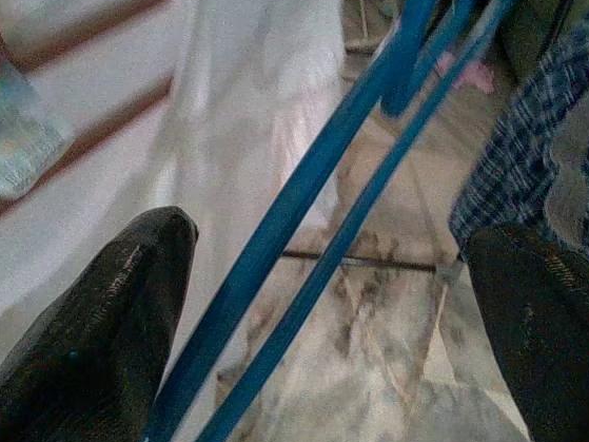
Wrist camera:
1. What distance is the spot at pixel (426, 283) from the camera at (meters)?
Approx. 0.987 meters
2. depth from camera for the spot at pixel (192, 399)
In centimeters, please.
Approx. 9.6 centimeters
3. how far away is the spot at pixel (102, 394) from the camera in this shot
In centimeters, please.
Approx. 6.0 centimeters
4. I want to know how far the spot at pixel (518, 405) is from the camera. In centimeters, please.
Approx. 8.1 centimeters
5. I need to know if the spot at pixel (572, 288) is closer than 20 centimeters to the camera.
Yes
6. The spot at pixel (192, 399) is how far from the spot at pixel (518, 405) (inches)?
Approx. 2.6 inches
